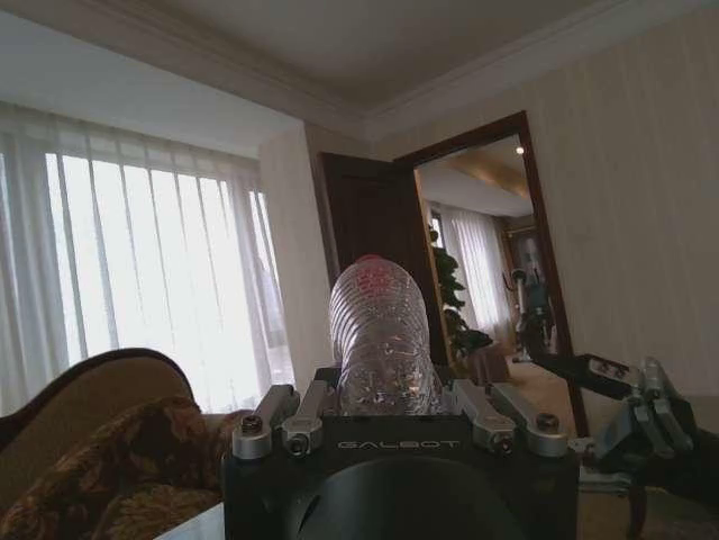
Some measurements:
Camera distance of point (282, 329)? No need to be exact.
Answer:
~340 cm
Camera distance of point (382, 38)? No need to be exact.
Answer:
~229 cm
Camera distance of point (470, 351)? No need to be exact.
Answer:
~353 cm
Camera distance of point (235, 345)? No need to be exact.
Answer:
~302 cm
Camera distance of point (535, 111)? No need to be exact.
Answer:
~254 cm
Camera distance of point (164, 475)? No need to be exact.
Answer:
~156 cm
